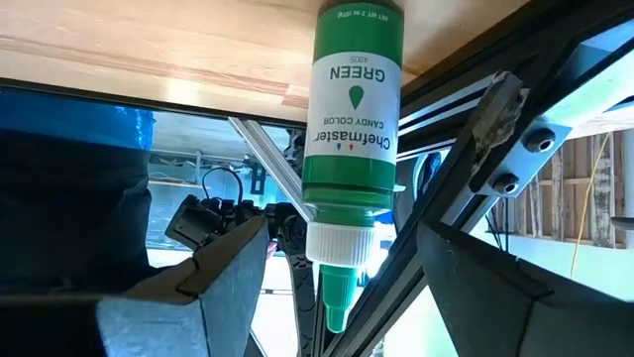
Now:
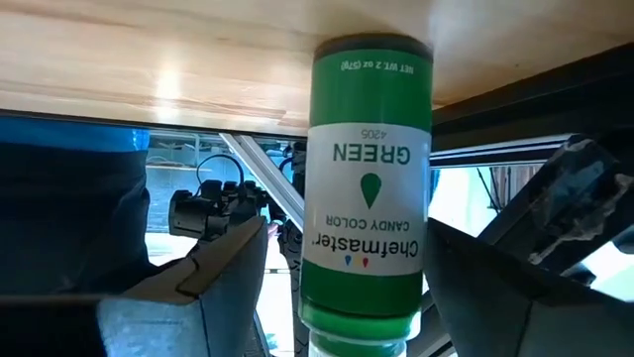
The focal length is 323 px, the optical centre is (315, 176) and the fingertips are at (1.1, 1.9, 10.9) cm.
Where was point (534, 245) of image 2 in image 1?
[475, 158]
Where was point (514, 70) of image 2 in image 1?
[460, 32]
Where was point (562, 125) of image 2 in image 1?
[492, 67]
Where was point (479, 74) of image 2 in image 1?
[436, 38]
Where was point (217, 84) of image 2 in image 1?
[231, 49]
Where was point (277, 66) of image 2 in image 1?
[287, 30]
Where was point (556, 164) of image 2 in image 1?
[488, 94]
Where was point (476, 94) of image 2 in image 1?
[437, 62]
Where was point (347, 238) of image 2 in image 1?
[338, 131]
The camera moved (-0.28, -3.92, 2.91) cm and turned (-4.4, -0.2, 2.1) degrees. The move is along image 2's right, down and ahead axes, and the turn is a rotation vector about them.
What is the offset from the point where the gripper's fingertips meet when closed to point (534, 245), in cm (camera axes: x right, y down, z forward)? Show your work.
In image 1: (475, 158)
Lens distortion: small
With the camera's turn undone = (475, 158) rotated by (4.4, 0.2, -2.1) degrees = (476, 127)
Parallax in y = 127 - 245 = -118 px
Pixels from centre = 127 - 176 = -49 px
Depth = (focal length * move down - pixels from centre * move ahead) / parallax = (323 * (-3.92) - (-49) * 2.91) / (-118) = (-1266.16 - (-142.59)) / (-118) = -1123.57 / (-118) = 9.5 cm
Right of the camera = (x - centre x) * depth / focal length = (534 - 315) * 9.5 / 323 = 6.4 cm
Down from the camera = (y - centre y) * depth / focal length = (245 - 176) * 9.5 / 323 = 2.0 cm
From the fingertips = (right, down, depth) - fingertips = (6.4, 2.0, 9.5) - (1.1, 1.9, 10.9) = (5.3, 0.1, -1.4) cm
Is that point where the fingertips would close? no
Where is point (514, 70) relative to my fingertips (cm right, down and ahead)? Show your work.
In image 1: (460, 32)
Lens distortion: small
With the camera's turn undone = (460, 32) rotated by (4.4, 0.2, -2.1) degrees = (461, -5)
Parallax in y = -5 - 70 = -75 px
Pixels from centre = -5 - 176 = -181 px
Depth = (focal length * move down - pixels from centre * move ahead) / parallax = (323 * (-3.92) - (-181) * 2.91) / (-75) = (-1266.16 - (-526.71)) / (-75) = -739.45 / (-75) = 9.9 cm
Right of the camera = (x - centre x) * depth / focal length = (514 - 315) * 9.9 / 323 = 6.1 cm
Down from the camera = (y - centre y) * depth / focal length = (70 - 176) * 9.9 / 323 = -3.2 cm
From the fingertips = (right, down, depth) - fingertips = (6.1, -3.2, 9.9) - (1.1, 1.9, 10.9) = (5.0, -5.1, -1.0) cm
Is that point where the fingertips would close? no
